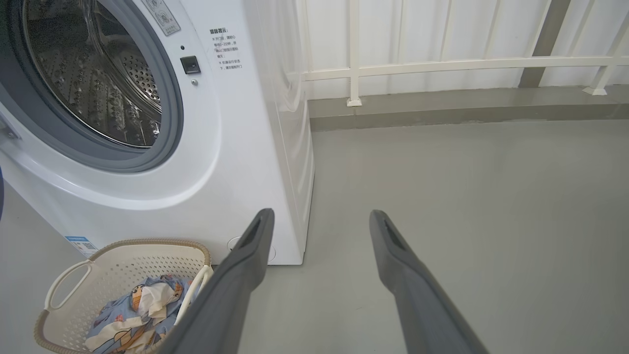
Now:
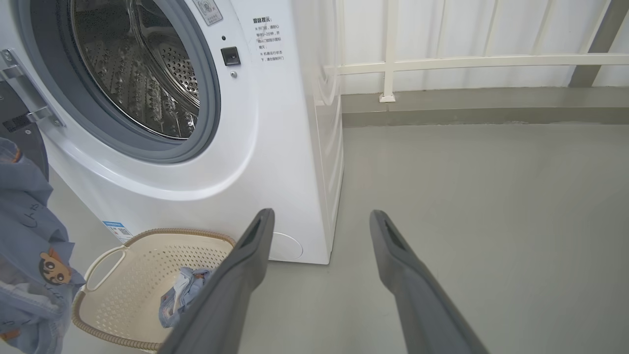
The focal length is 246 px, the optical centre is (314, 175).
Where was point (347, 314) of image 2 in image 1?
[320, 311]
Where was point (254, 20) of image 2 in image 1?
[211, 31]
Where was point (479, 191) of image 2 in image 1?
[440, 186]
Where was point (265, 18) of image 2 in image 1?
[221, 29]
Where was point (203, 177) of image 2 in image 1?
[169, 185]
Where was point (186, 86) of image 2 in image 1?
[150, 94]
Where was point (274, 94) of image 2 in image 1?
[235, 101]
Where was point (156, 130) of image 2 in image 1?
[119, 139]
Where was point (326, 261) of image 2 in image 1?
[300, 262]
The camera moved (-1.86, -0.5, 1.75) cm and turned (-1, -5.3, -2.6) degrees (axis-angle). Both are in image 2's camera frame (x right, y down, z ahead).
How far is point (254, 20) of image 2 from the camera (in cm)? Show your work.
Same point in image 1: (211, 31)
Lens distortion: small
Corrected for the turn = (211, 31) rotated by (1, 5.3, 2.6) degrees = (242, 26)
Parallax in x = 242 − 254 = -12 px
Pixels from centre = 242 − 314 = -72 px
Depth = (focal length × move right − pixels from centre × move ahead) / parallax = (246 × (-1.86) − (-72) × 1.75) / (-12) = (-457.56 − (-126)) / (-12) = -331.56 / (-12) = 27.6 cm
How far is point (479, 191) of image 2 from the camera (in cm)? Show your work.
Same point in image 1: (440, 186)
Lens distortion: small
Corrected for the turn = (440, 186) rotated by (1, 5.3, 2.6) degrees = (470, 189)
Parallax in x = 470 − 479 = -9 px, too small to triangulate
Depth ≈ 69.2 cm
